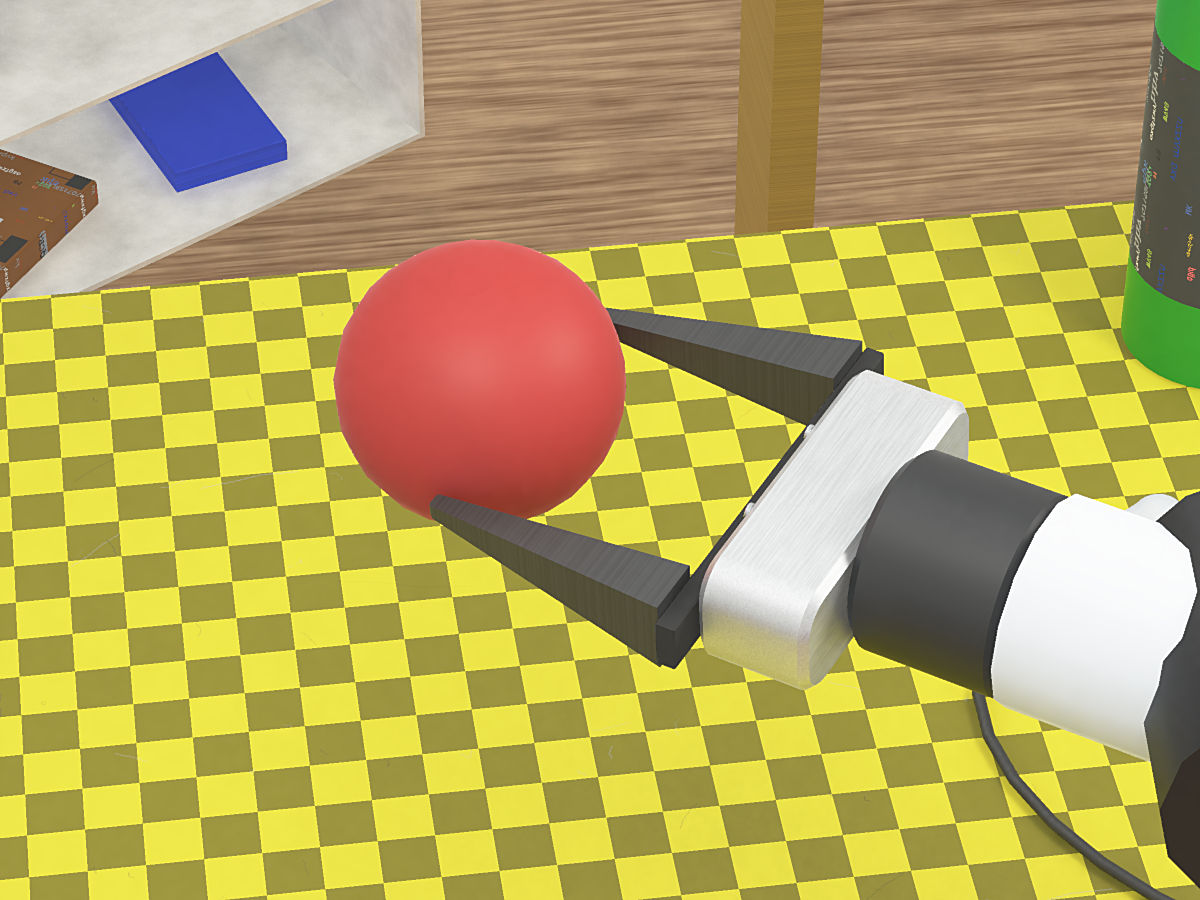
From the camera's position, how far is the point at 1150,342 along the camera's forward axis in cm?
158.9

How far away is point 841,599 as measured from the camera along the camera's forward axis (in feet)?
3.40

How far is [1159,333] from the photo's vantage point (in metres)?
1.58

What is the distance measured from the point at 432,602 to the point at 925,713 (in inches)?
7.55

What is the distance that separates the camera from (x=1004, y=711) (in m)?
1.45

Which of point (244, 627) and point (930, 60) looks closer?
point (244, 627)

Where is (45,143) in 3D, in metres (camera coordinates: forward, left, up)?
(3.250, 0.456, 0.252)

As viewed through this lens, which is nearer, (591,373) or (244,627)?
(591,373)

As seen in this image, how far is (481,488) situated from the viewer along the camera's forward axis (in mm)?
1076

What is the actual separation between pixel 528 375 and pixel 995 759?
41.5 cm

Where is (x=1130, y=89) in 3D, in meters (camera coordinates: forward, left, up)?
(3.320, -0.445, 0.302)

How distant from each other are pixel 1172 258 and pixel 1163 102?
0.224 feet

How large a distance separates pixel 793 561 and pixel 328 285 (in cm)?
63.7

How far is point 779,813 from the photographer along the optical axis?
4.624ft

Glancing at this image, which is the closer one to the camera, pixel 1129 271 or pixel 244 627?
pixel 244 627

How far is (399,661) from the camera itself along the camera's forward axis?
1.47m

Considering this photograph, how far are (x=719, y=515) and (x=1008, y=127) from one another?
5.891 feet

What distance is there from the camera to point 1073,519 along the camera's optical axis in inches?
40.20

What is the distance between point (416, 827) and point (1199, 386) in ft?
1.28

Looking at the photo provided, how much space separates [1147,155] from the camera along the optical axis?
154.7 centimetres

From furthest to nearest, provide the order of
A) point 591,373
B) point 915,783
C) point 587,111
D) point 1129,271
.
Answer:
point 587,111 → point 1129,271 → point 915,783 → point 591,373

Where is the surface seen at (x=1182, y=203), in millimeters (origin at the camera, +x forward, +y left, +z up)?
(1537, -226, 96)

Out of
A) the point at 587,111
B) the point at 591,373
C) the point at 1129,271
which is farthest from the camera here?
the point at 587,111
